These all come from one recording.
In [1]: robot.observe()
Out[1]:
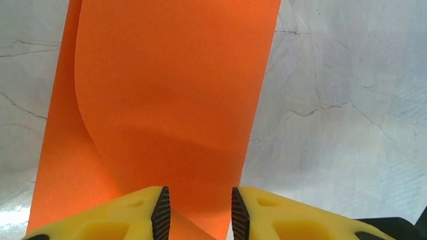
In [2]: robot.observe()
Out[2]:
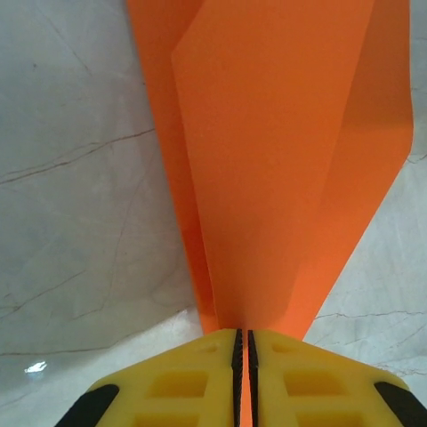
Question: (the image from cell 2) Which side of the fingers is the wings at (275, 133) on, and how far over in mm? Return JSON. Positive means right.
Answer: {"right_mm": 9}

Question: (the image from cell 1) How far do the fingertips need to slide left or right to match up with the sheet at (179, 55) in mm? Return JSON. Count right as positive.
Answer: {"right_mm": -8}

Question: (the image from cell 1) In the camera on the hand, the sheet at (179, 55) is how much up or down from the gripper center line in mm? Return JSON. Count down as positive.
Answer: {"down_mm": -28}

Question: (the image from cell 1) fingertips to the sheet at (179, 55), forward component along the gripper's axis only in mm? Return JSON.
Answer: {"result_mm": 52}

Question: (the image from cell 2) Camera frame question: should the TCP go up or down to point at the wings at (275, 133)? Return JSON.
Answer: {"result": "up"}

